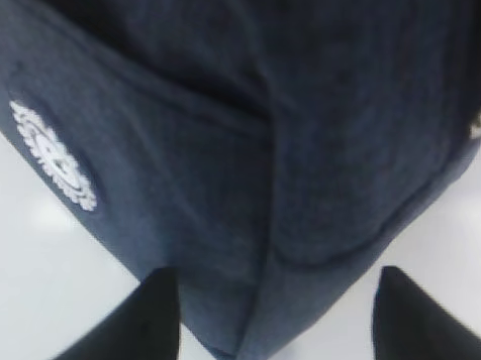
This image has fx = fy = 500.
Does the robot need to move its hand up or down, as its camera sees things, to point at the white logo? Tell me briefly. Up, in its own frame.
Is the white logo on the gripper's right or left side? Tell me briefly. Left, judging by the image.
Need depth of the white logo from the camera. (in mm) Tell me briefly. I'd say 135 mm.
